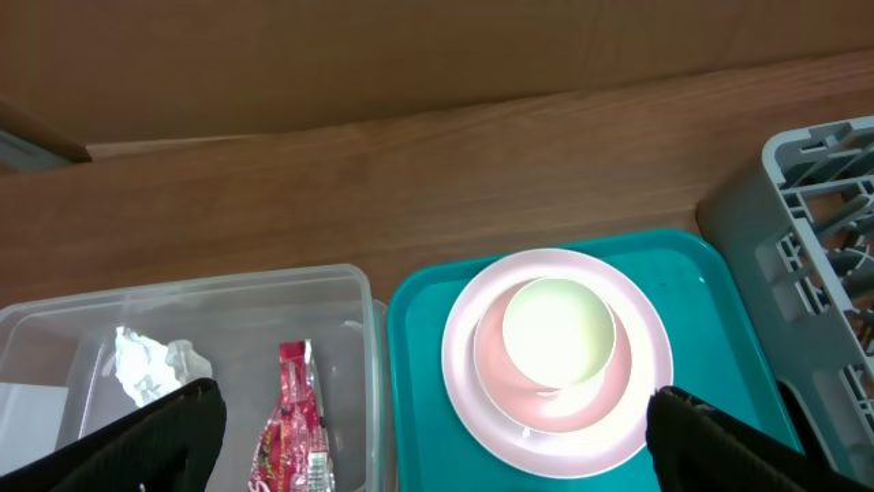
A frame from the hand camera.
- What's the offset between my fingertips and the pink plate at (575, 455), per axis of my own frame in centimetres?
= right 10.7; down 22.3; forward 16.5
- What move in the plane perpendicular to the gripper's axis makes the tool tip face the red snack wrapper head-on in centimetres?
= left 11.8; down 24.5
- What's the fingertip-to-target distance if the target is the teal tray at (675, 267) in centimetres? Just the number.
= 37.4
- What's the approach distance from the fingertips to the white tissue wad at (156, 368) in centimetres? Just the number.
= 21.0
- Along the direction of approach, how far does the red snack wrapper lie ahead of the tips in centimetres? Just the number.
= 17.2
- Is the white tissue wad at (156, 368) located on the left relative to the gripper in this image?
= Yes
